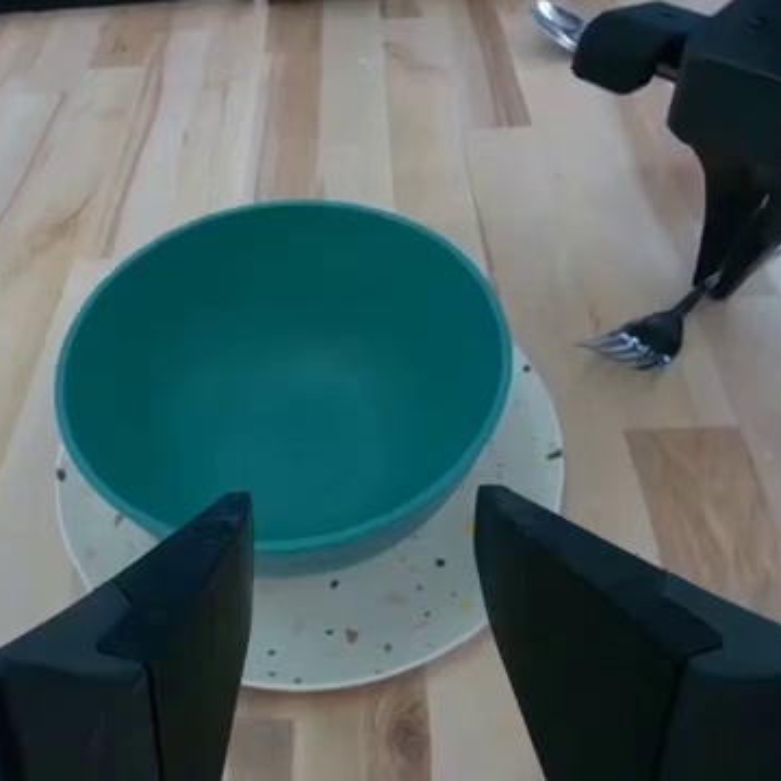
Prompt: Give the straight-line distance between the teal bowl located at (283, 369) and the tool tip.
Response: 19.3 cm, roughly.

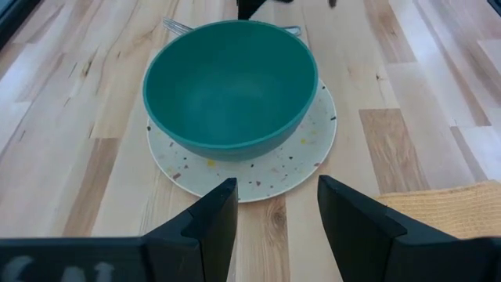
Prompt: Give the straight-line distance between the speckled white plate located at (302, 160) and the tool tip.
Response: 14.2 cm, roughly.

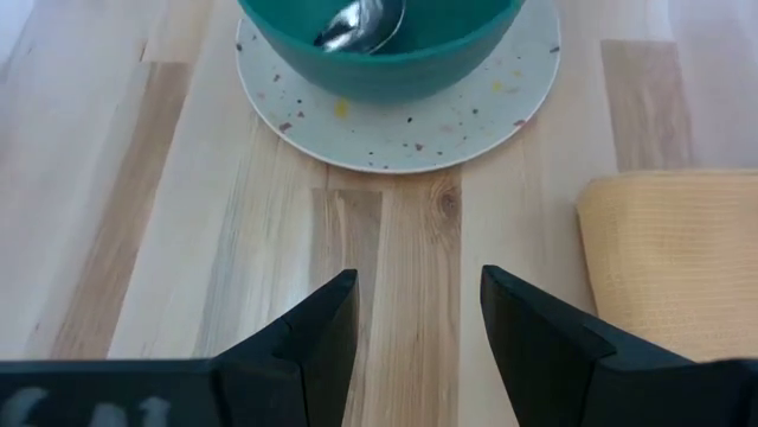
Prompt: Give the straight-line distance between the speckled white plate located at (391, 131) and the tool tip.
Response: 13.8 cm, roughly.

